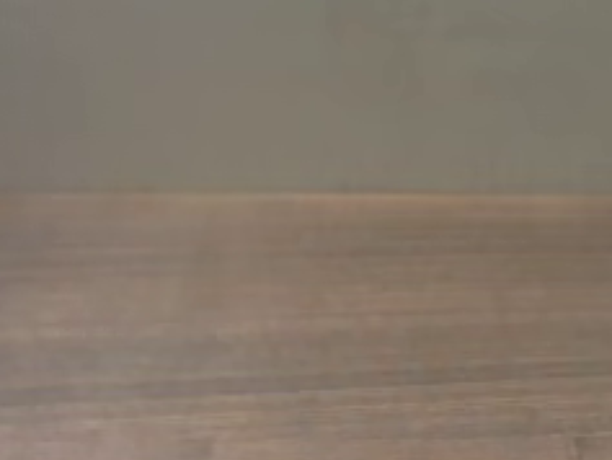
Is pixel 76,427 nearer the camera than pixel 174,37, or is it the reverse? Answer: Pixel 76,427.
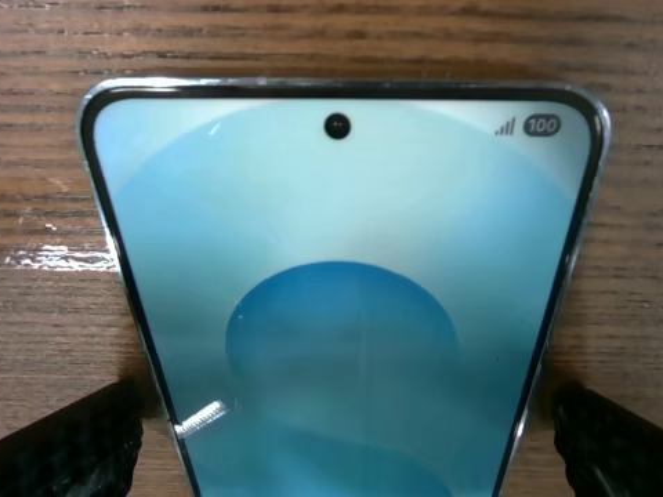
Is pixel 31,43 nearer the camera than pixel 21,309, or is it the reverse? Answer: Pixel 31,43.
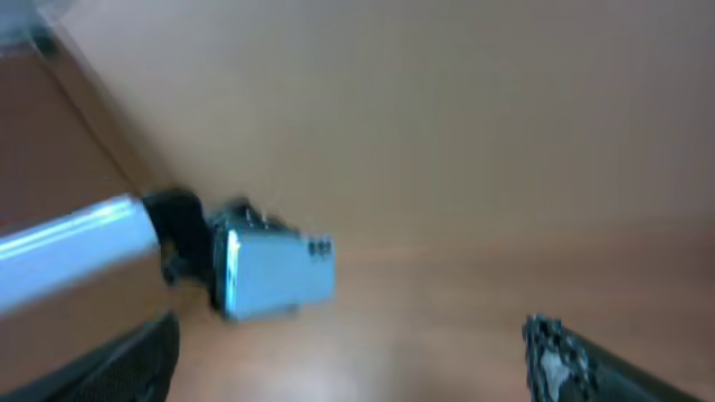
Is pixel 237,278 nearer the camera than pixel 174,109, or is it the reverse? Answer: Pixel 237,278.
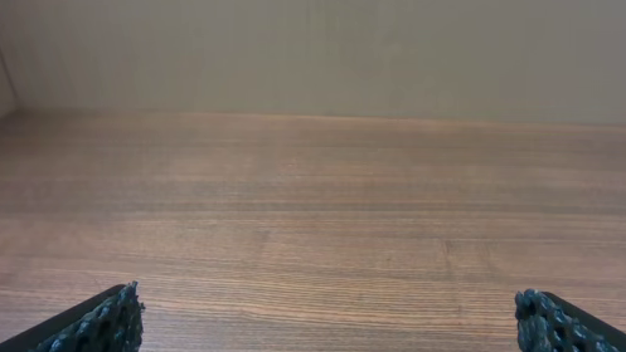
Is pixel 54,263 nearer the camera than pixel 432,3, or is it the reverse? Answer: Pixel 54,263.
